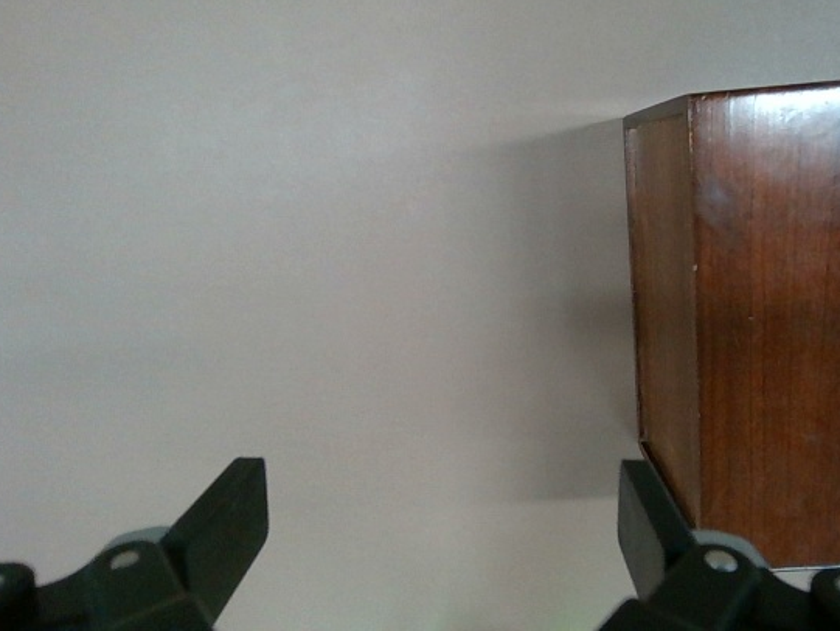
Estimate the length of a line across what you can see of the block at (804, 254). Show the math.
True size ≈ 33.7 cm
Edges: (797, 86), (818, 562)
Size in the image = √((818 − 797)² + (562 − 86)²) = 476 px
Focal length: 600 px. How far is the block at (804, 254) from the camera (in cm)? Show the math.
Distance from the camera = focal length × true size ÷ size in the image = 600 × 33.7 ÷ 476 = 42.5 cm
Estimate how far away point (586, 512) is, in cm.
66.1
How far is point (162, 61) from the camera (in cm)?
59.9
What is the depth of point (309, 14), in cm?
58.7
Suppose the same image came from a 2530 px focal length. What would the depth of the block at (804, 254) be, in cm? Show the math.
Distance from the camera = focal length × true size ÷ size in the image = 2530 × 33.7 ÷ 476 = 179.1 cm
